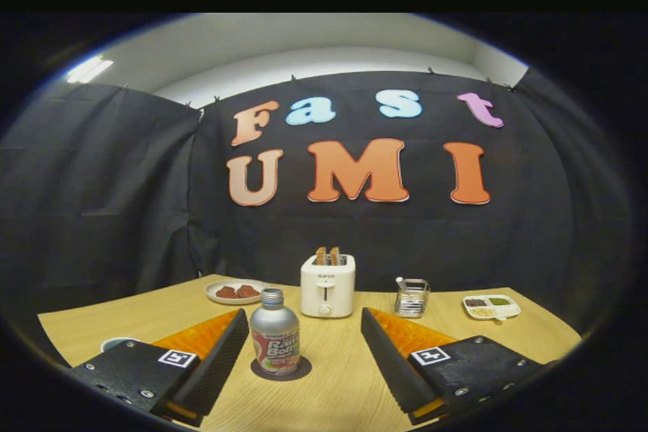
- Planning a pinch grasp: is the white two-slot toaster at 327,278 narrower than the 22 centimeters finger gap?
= Yes
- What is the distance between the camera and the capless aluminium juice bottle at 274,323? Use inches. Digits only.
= 10.0
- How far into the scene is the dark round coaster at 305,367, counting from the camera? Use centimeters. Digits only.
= 31.3
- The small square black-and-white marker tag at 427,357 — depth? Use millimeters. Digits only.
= 65
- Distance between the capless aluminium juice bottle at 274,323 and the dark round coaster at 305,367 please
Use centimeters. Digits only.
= 14.7
